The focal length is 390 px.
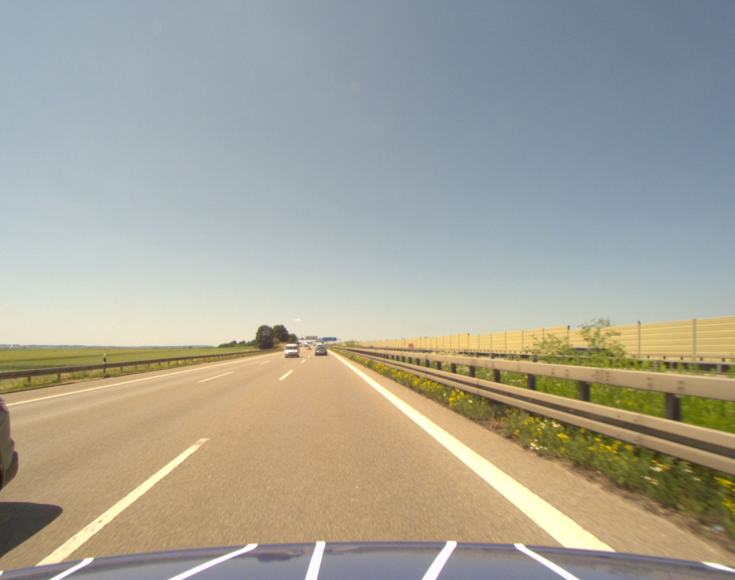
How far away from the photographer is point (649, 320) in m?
36.3

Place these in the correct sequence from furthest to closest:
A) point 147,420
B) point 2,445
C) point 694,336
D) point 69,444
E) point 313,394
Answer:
point 694,336
point 313,394
point 147,420
point 69,444
point 2,445

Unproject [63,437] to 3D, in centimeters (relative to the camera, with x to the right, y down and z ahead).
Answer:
(-607, 288, 667)

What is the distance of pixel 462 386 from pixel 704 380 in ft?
12.6

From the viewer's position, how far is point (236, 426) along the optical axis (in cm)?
749

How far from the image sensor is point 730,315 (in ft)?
97.9

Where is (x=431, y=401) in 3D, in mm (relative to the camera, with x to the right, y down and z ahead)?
(1636, 2966, 10209)

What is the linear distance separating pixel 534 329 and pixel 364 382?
44410mm

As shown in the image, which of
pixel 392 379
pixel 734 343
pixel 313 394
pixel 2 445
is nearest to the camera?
pixel 2 445

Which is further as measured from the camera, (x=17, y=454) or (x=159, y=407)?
(x=159, y=407)

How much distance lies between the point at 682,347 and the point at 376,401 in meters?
33.0

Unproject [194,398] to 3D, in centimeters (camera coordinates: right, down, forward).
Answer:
(-581, 357, 1190)

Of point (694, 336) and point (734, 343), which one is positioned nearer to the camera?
point (734, 343)

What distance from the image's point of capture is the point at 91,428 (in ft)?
24.1

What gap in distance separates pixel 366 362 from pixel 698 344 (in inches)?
998

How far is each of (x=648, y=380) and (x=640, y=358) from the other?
18.6 m

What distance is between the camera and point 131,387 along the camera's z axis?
50.8 feet

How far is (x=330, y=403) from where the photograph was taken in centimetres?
1062

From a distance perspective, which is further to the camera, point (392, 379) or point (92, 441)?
point (392, 379)

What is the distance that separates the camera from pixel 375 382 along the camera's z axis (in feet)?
51.2

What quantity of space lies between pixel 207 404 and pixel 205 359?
33355 millimetres

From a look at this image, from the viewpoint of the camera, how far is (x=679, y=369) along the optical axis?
647 centimetres

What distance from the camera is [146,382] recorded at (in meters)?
17.9
